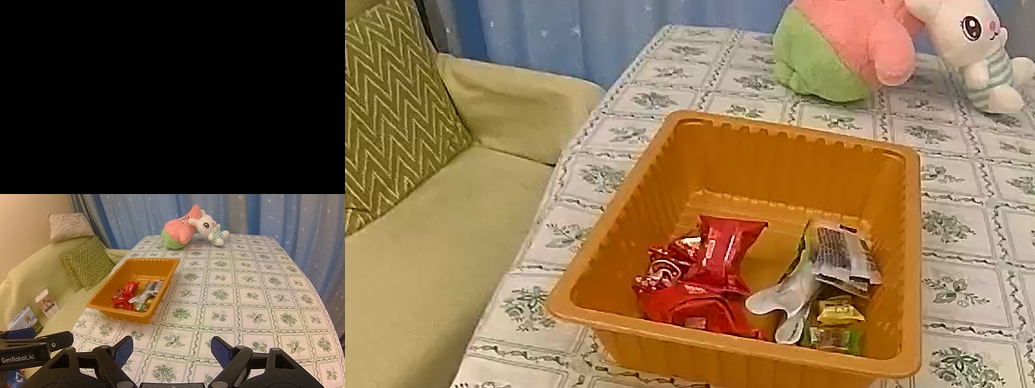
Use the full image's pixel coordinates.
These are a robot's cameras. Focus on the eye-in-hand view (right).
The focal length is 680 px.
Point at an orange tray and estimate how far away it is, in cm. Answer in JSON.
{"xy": [772, 164], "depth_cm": 57.4}
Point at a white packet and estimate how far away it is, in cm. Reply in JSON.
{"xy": [785, 296], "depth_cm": 46.1}
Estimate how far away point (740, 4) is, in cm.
112.0
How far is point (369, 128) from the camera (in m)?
1.069
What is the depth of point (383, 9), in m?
1.097
